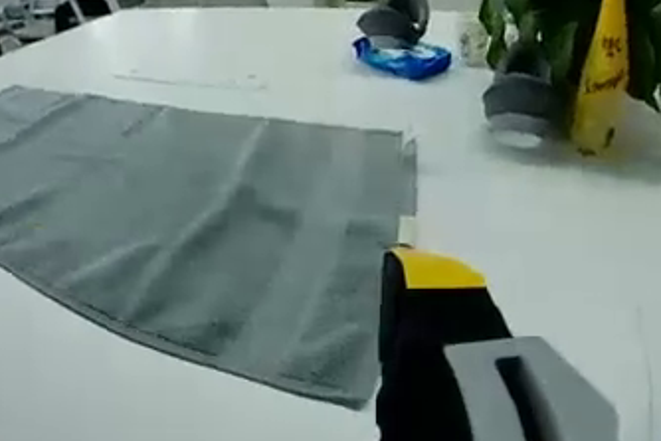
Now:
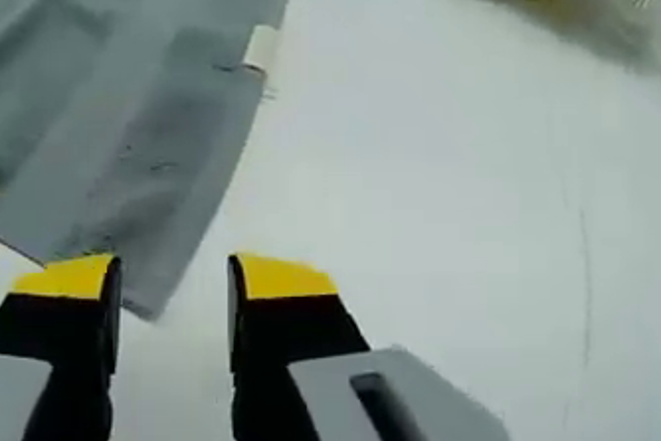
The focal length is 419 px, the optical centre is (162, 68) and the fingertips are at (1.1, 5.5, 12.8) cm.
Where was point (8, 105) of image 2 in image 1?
[222, 279]
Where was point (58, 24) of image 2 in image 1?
[247, 217]
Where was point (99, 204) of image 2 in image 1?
[312, 343]
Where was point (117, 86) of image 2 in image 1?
[309, 263]
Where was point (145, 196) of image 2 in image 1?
[345, 335]
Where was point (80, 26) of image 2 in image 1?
[266, 219]
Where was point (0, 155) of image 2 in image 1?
[225, 314]
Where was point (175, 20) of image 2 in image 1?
[342, 215]
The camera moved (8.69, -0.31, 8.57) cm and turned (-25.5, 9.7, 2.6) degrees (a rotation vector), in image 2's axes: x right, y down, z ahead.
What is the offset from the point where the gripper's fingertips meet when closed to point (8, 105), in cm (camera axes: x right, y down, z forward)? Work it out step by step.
Match in image 1: (222, 279)
Lens distortion: too large to triangulate
Depth ≈ 22.9 cm
Right of the camera ≈ -8.8 cm
Down from the camera ≈ 2.2 cm
Offset = (right, down, depth) - fingertips = (-8.8, 2.2, 22.9) - (1.1, 5.5, 12.8) = (-9.9, -3.3, 10.1) cm
Would closing now pinch that exact spot? no
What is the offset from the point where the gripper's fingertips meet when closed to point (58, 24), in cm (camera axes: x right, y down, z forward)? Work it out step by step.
Match in image 1: (247, 217)
Lens distortion: too large to triangulate
Depth ≈ 27.9 cm
Right of the camera ≈ -7.1 cm
Down from the camera ≈ -3.0 cm
Offset = (right, down, depth) - fingertips = (-7.1, -3.0, 27.9) - (1.1, 5.5, 12.8) = (-8.2, -8.5, 15.1) cm
Would closing now pinch that exact spot? no
